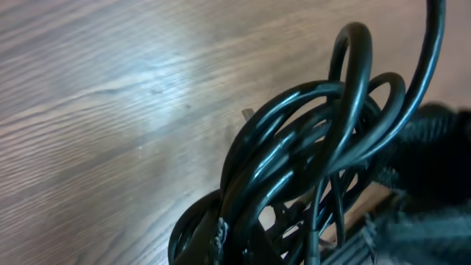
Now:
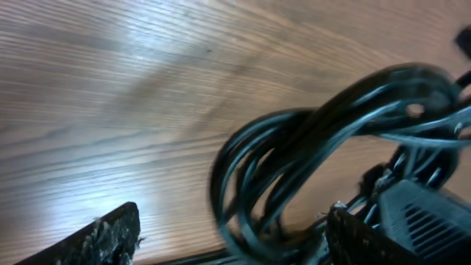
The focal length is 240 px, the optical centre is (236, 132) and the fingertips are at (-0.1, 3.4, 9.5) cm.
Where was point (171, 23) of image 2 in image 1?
[147, 107]
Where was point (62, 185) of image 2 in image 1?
out of view
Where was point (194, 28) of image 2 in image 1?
[167, 98]
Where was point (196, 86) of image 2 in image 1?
[195, 140]
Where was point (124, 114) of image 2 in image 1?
[153, 197]
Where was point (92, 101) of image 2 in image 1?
[125, 201]
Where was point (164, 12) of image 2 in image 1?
[136, 103]
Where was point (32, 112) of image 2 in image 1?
[92, 235]
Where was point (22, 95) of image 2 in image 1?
[77, 227]
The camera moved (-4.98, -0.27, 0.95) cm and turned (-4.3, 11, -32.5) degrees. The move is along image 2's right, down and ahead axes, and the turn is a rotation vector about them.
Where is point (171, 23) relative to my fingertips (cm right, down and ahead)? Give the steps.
Match in image 1: (147, 107)
Lens distortion: small
Without the rotation = (147, 107) rotated by (4.3, -11, 32.5) degrees = (127, 24)
Shift in x = 127 - 171 = -44 px
Pixels from centre = 127 - 236 = -109 px
Depth = (focal length · move right - pixels from centre · move ahead) / shift = (240 · (-4.98) - (-109) · 0.95) / (-44) = (-1195.2 - (-103.55)) / (-44) = -1091.65 / (-44) = 24.8 cm
Right of the camera ≈ -6.8 cm
Down from the camera ≈ -11.4 cm
Offset = (right, down, depth) - fingertips = (-6.8, -11.4, 24.8) - (-0.1, 3.4, 9.5) = (-6.7, -14.8, 15.3) cm
Is that point where the fingertips would close? no
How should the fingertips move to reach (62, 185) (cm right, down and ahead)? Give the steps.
Match in image 1: out of view, so can't triangulate
Depth by eye ≈ 25.7 cm
Right of the camera ≈ -18.8 cm
Down from the camera ≈ 5.7 cm
Offset = (right, down, depth) - fingertips = (-18.8, 5.7, 25.7) - (-0.1, 3.4, 9.5) = (-18.7, 2.3, 16.2) cm
Is that point where the fingertips would close? no
